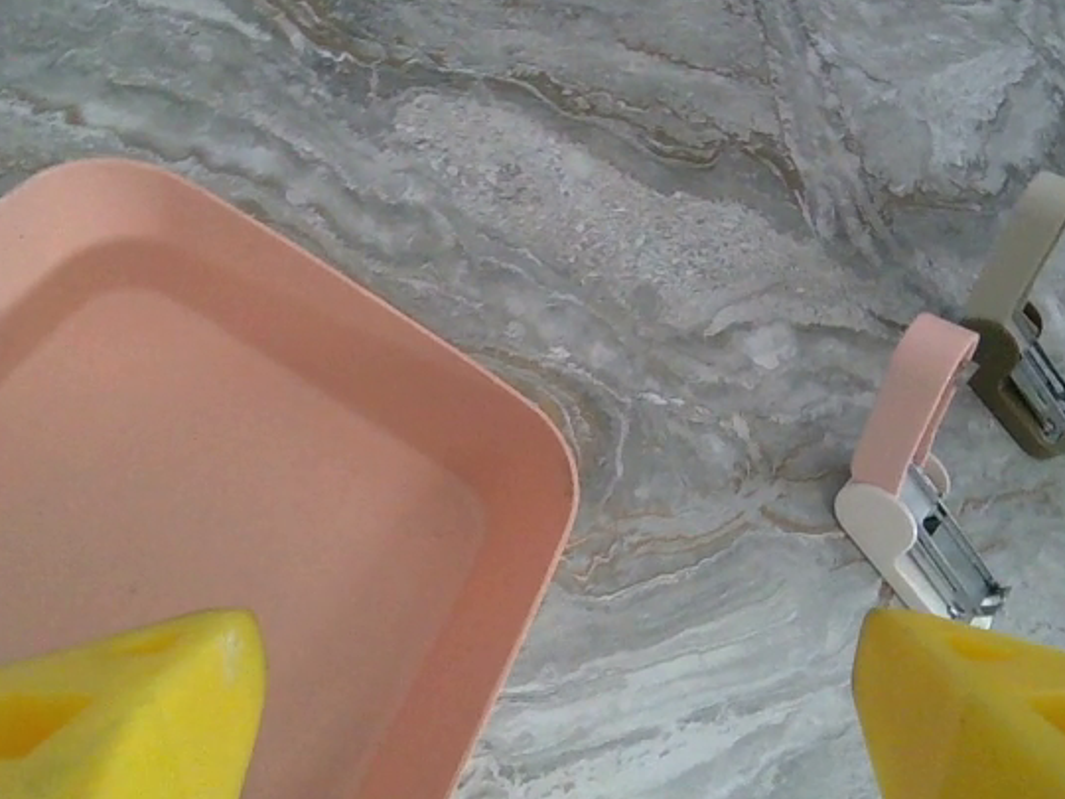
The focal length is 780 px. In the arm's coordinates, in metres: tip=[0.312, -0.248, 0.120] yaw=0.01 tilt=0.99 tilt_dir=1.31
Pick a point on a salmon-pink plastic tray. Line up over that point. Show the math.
Salmon-pink plastic tray: pixel (168, 419)
Spot straight below the gripper: (391, 709)
Gap right in the picture ≈ -0.059 m
Gap up in the picture ≈ 0.062 m
Picture right, in the arm's axes = (cos(yaw), sin(yaw)) = (cos(0.01), sin(0.01)) = (1.000, 0.010)
Picture up, in the arm's axes = (-sin(yaw), cos(yaw)) = (-0.010, 1.000)
Move = gap right × picture right + gap up × picture up = -0.059 × (1.000, 0.010) + 0.062 × (-0.010, 1.000) = (-0.060, 0.061) m
Goal = tip + move = (0.312, -0.248) + (-0.060, 0.061) = (0.252, -0.187) m
Distance to move = √((-0.060)² + 0.061²) = 0.086 m
Already lined up (within 0.02 m)? 0.086 ≥ 0.02, so no
